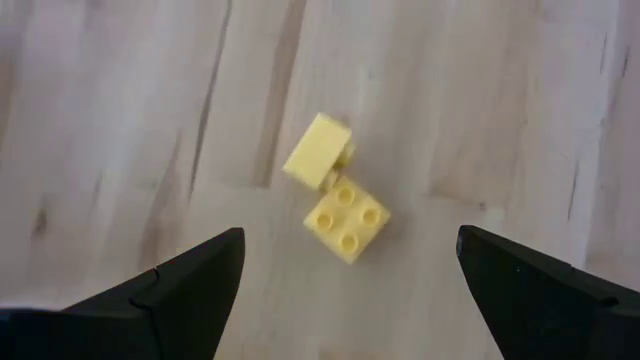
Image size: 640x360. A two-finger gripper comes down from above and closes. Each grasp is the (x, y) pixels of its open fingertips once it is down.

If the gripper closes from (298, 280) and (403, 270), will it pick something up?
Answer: No

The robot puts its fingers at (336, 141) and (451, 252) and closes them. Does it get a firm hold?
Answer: No

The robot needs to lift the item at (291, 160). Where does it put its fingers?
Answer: [[282, 218], [376, 171]]

